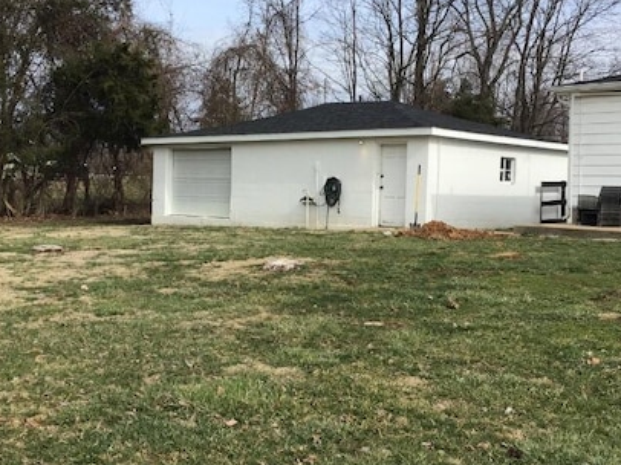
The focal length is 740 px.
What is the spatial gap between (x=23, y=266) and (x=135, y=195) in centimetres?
1394

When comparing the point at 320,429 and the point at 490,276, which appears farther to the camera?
the point at 490,276

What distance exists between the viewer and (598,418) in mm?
3581

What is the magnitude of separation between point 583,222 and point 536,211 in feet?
17.2

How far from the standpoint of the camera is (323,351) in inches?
189

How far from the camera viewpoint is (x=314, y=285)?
7381mm

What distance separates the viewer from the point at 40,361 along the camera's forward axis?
179 inches

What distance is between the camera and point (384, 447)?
3.24 meters

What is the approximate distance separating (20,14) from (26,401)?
691 inches

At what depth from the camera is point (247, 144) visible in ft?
56.7

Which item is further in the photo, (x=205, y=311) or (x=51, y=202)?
(x=51, y=202)

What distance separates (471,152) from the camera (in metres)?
16.2

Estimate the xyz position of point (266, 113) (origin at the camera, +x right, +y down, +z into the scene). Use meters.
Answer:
(-1.72, -4.68, 28.79)

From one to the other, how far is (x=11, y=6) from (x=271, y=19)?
1360 cm

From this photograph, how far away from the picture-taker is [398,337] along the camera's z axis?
513 centimetres

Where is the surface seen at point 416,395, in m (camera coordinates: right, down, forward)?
(0.55, 0.84, 3.90)

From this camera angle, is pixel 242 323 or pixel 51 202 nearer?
pixel 242 323

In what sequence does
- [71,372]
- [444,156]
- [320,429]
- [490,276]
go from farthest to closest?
[444,156] → [490,276] → [71,372] → [320,429]

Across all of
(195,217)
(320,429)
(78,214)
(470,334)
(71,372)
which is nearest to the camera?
(320,429)

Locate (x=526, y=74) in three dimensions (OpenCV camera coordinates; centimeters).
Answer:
(945, -693, 3215)

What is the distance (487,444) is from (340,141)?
13.0 meters

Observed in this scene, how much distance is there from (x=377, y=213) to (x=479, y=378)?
1149 cm

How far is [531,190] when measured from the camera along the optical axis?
18411mm
